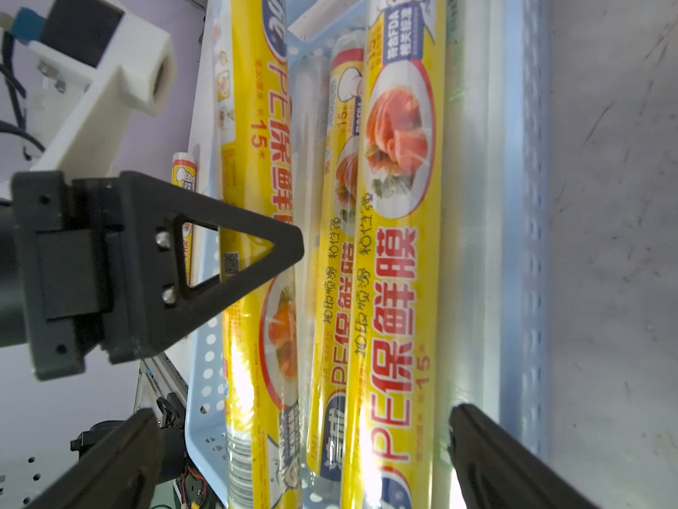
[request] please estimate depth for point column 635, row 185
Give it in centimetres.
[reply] 15.2 centimetres
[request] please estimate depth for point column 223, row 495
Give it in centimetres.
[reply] 20.9 centimetres
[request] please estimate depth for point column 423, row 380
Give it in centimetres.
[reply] 13.7 centimetres
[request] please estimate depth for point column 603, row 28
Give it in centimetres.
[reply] 16.4 centimetres
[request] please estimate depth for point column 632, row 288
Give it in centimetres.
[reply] 15.0 centimetres
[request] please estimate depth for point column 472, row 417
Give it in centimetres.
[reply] 9.1 centimetres
